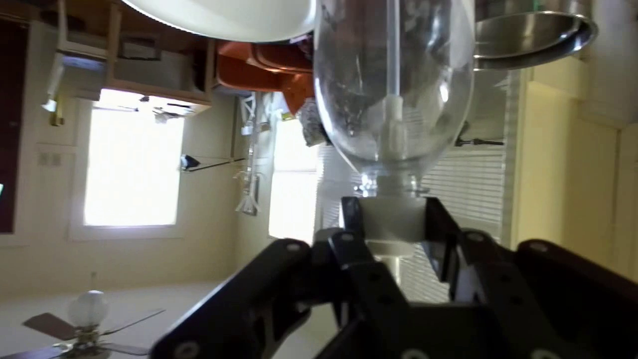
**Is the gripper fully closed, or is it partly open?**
Partly open

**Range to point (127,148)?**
The camera is separated from point (127,148) by 3.99 metres.

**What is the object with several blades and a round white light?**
A ceiling fan

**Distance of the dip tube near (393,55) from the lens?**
Looking through the camera, the dip tube near (393,55) is about 0.14 metres away.

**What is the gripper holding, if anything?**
The gripper is holding a clear pump bottle by its white collar.

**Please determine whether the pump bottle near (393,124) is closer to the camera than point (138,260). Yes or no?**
yes

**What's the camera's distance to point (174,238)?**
Relative to the camera, point (174,238) sits at a depth of 4.25 metres.

